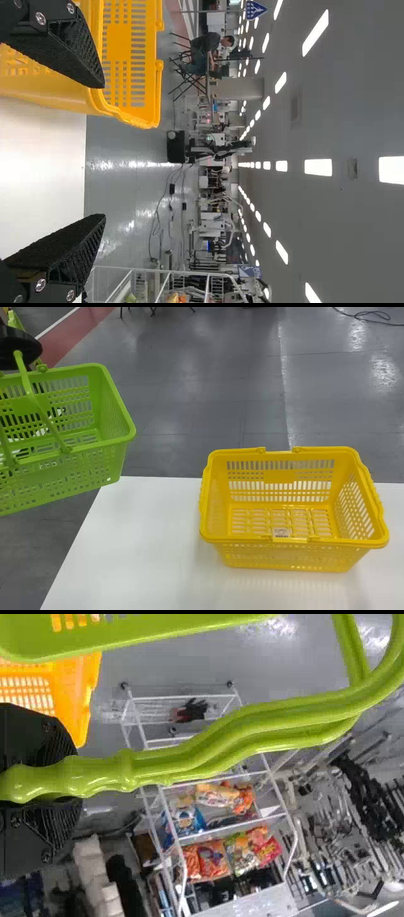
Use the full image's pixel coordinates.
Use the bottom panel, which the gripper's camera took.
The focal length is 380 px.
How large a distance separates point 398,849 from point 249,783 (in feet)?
8.911

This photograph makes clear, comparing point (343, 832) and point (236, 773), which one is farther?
point (343, 832)

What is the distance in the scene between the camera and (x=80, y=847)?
349.9cm

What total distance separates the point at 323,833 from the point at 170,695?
217.3 centimetres

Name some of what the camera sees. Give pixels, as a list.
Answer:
- handle (258,729)

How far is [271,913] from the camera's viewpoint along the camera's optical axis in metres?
2.049

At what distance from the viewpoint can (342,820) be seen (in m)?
3.690

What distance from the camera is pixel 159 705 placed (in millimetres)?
2323

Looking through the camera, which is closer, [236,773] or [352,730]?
[236,773]

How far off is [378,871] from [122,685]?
10.138ft

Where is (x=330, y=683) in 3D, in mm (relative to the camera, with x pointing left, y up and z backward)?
(-997, 631, -2931)

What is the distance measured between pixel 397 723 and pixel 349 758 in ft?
2.381

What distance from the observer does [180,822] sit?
2002mm

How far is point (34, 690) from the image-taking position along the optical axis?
82.9 cm

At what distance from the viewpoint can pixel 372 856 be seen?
358.6cm

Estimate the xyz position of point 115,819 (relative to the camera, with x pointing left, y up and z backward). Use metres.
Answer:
(0.911, -0.574, -3.954)

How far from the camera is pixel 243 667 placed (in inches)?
93.40
